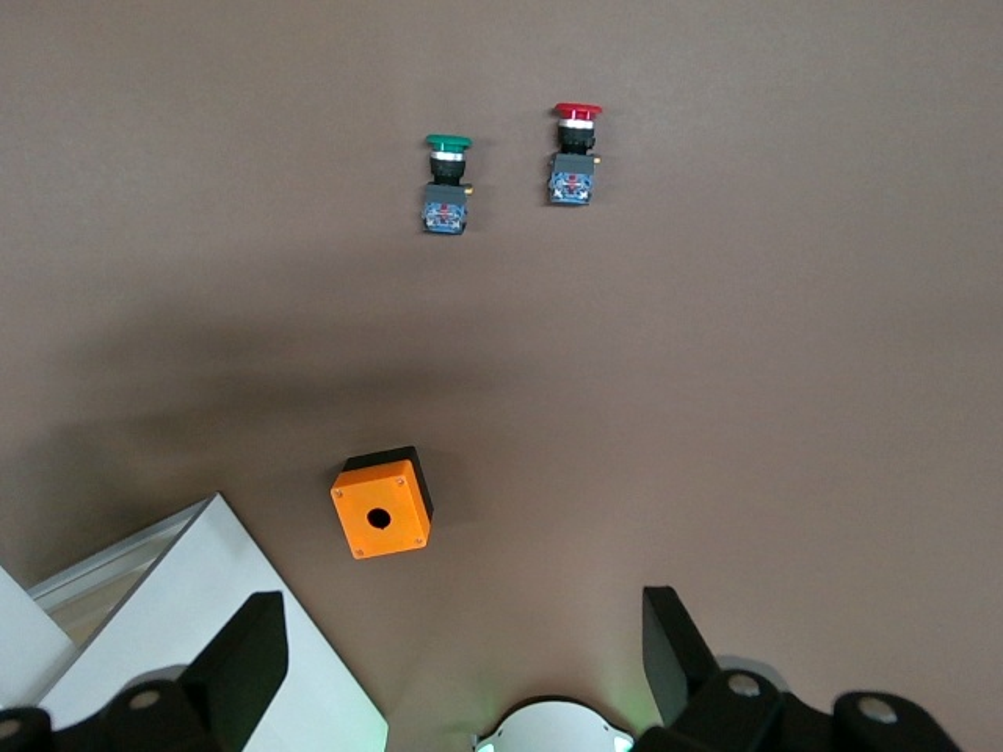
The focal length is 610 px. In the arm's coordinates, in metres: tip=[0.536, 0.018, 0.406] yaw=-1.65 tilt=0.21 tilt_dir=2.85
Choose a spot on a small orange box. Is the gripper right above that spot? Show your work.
Small orange box: at (381, 500)
Going straight down, the gripper lands at: (507, 303)
Offset right in the picture ~ -0.116 m
Offset up in the picture ~ -0.170 m
Picture right, in the arm's axes = (cos(yaw), sin(yaw)) = (cos(-1.65), sin(-1.65)) = (-0.079, -0.997)
Picture up, in the arm's axes = (-sin(yaw), cos(yaw)) = (0.997, -0.079)
Move = offset right * picture right + offset up * picture up = -0.116 * (-0.079, -0.997) + (-0.170) * (0.997, -0.079) = (-0.160, 0.129) m
New position = tip + move = (0.536, 0.018) + (-0.160, 0.129) = (0.376, 0.147) m
Distance to move = sqrt((-0.160)**2 + 0.129**2) = 0.206 m
Lined up (within 0.02 m)? 0.206 >= 0.02, so no
